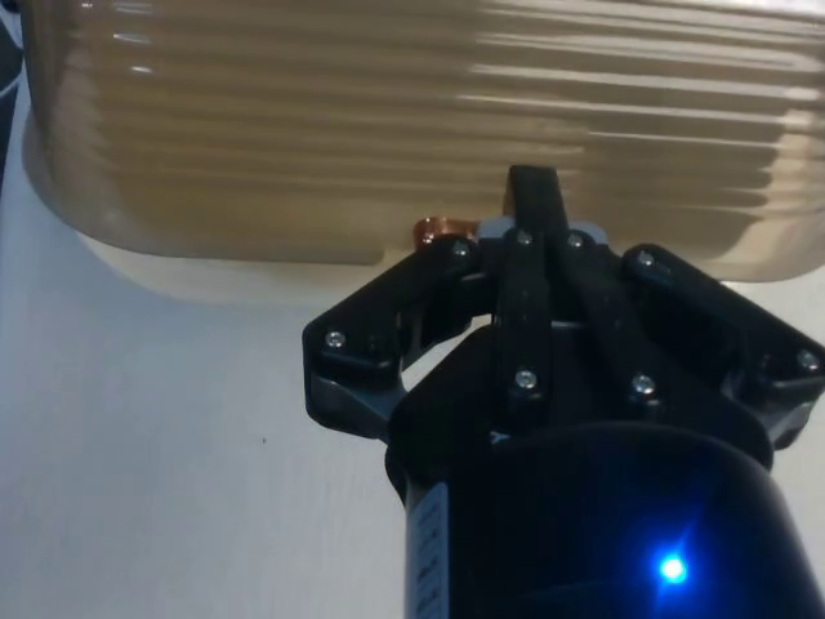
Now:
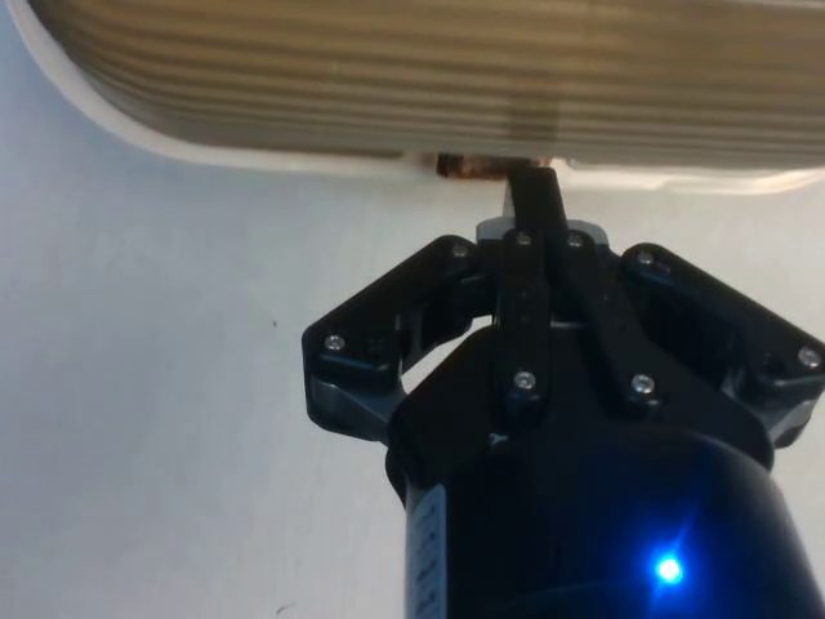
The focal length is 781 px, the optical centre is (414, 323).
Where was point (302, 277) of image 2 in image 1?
[289, 397]
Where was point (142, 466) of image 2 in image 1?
[137, 579]
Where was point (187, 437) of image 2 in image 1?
[180, 550]
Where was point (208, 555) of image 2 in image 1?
out of view
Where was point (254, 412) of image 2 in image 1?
[244, 524]
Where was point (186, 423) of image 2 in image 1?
[180, 536]
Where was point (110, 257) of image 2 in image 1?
[117, 382]
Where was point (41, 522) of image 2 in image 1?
out of view
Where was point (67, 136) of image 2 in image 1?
[85, 278]
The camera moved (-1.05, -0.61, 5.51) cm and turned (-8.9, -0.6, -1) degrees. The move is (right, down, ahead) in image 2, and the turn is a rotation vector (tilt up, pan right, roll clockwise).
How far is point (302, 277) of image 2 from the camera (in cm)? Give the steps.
Match in image 1: (289, 397)
Lens distortion: small
With the camera's turn undone = (289, 397) rotated by (8.9, 0.6, 1) degrees = (297, 273)
Parallax in x = 297 - 302 = -5 px, too small to triangulate
Estimated depth ≈ 46.4 cm
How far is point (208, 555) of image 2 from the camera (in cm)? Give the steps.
Match in image 1: out of view, so can't triangulate
Estimated depth ≈ 53.4 cm
